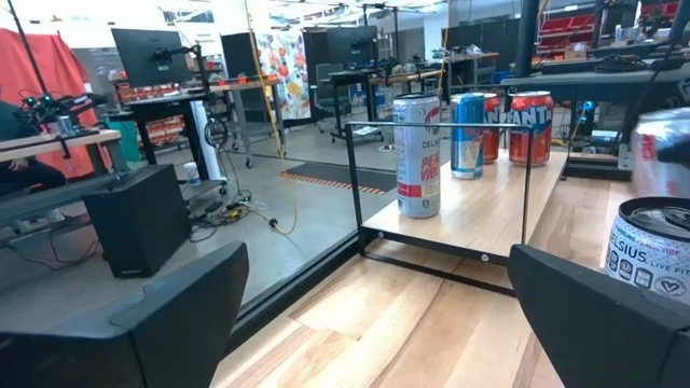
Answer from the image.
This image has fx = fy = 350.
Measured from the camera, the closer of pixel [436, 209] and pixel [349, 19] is pixel [436, 209].
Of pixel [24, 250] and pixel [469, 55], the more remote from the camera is pixel [469, 55].
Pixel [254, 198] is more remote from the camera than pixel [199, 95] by 0.70 metres.
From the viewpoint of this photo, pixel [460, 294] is 0.37 metres away.
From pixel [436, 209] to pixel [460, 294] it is 0.13 metres.
